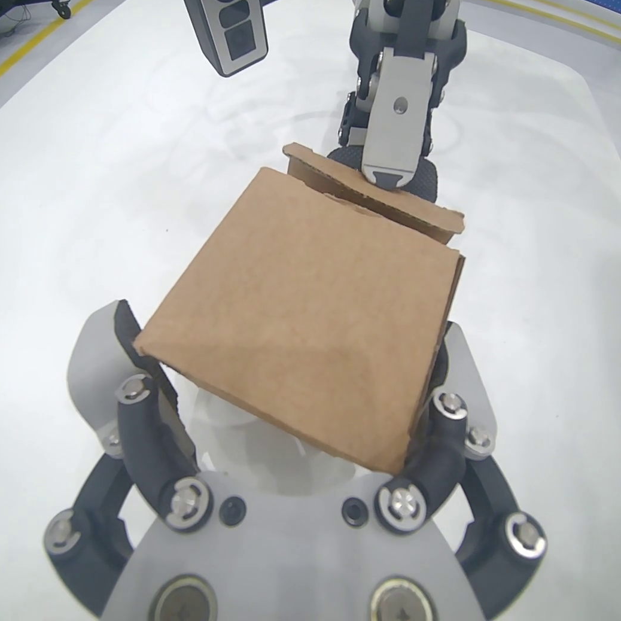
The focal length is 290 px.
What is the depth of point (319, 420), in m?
0.08
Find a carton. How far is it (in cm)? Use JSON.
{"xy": [309, 311], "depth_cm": 9.0}
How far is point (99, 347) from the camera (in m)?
0.08
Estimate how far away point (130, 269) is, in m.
0.18
